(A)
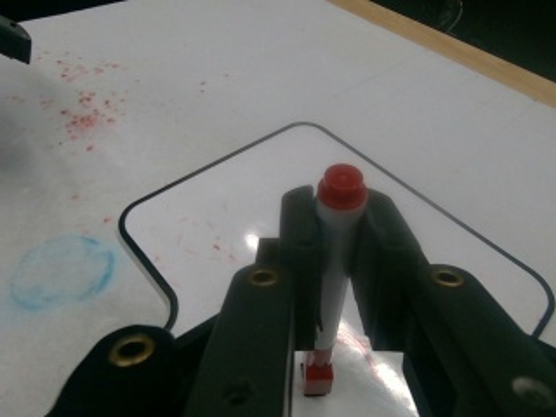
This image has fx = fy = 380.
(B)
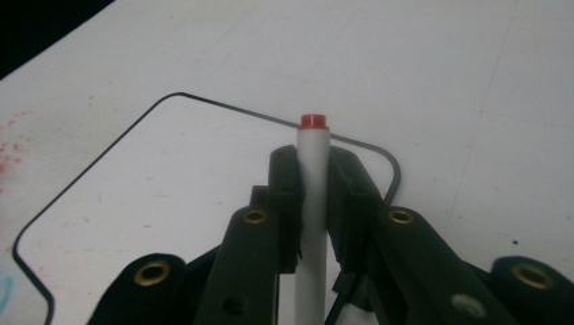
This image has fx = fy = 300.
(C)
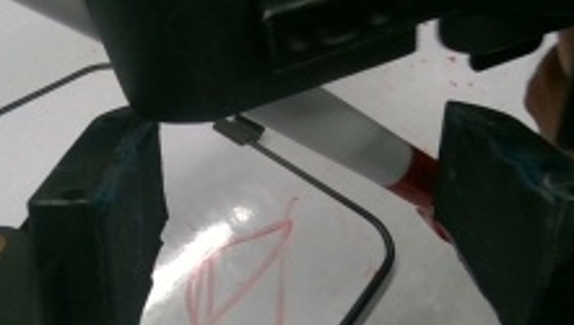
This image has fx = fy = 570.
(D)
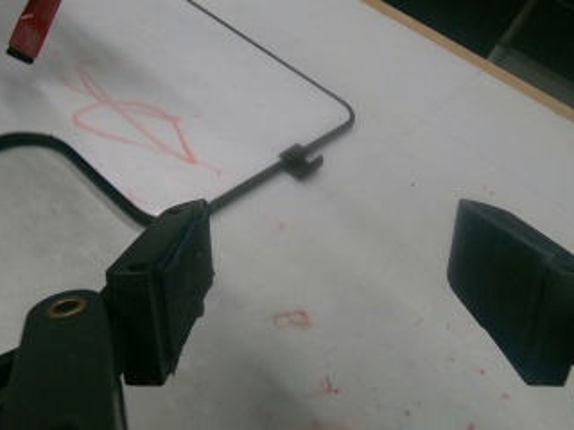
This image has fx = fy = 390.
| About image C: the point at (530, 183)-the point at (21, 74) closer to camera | point at (530, 183) |
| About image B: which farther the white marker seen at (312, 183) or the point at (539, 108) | point at (539, 108) |
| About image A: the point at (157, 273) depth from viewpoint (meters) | 0.200 |
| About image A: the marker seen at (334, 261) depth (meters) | 0.093 |
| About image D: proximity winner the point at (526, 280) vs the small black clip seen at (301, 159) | point at (526, 280) |
